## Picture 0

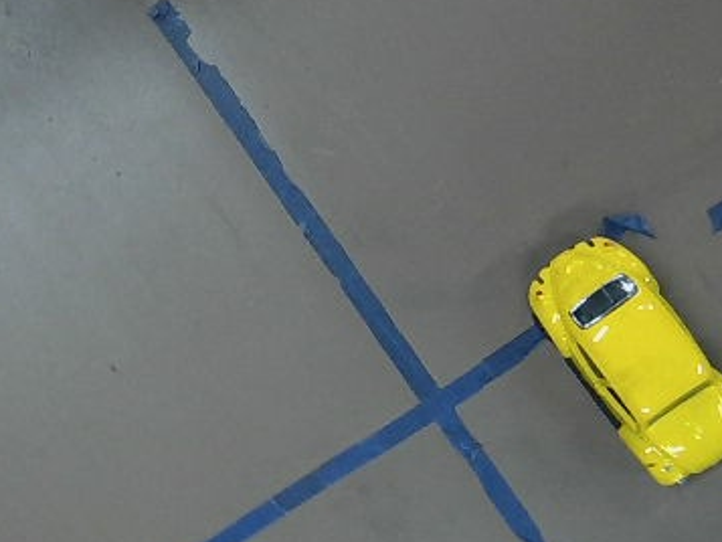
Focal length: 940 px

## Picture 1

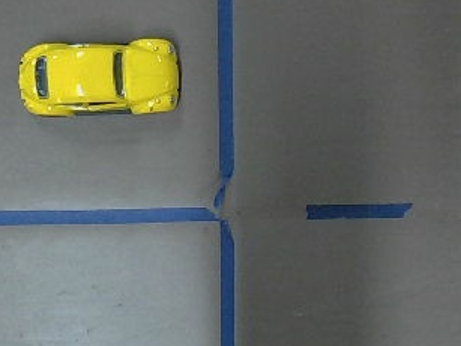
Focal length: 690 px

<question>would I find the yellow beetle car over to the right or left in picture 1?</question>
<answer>Left.</answer>
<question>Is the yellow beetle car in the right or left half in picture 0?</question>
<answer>Right.</answer>
